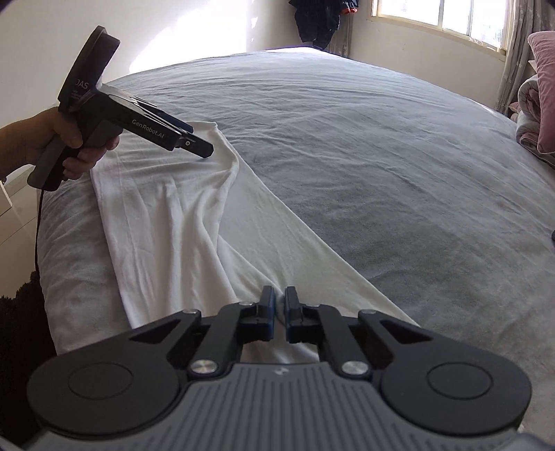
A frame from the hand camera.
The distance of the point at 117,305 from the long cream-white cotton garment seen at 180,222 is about 8.9 cm.
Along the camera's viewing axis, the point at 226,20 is 159.3 cm out.
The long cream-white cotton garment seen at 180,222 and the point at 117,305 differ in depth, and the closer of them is the point at 117,305.
